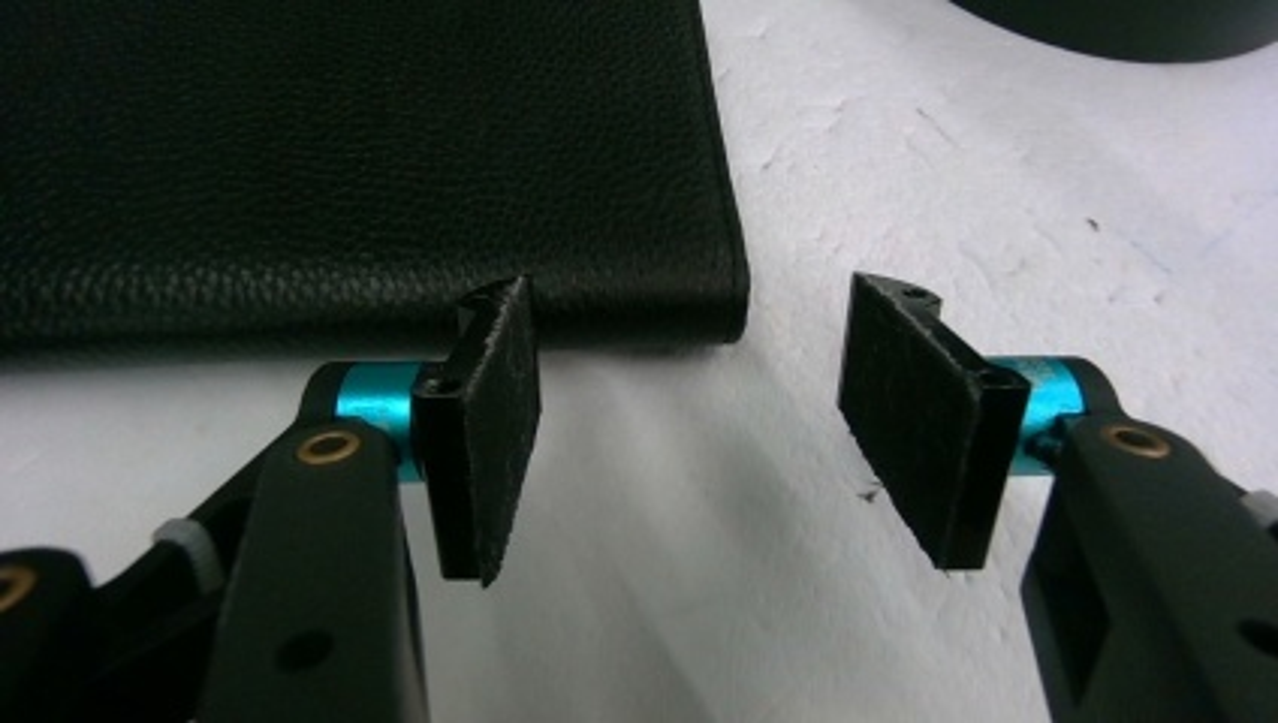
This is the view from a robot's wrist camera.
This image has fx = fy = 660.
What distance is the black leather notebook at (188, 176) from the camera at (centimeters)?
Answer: approx. 12.1 cm
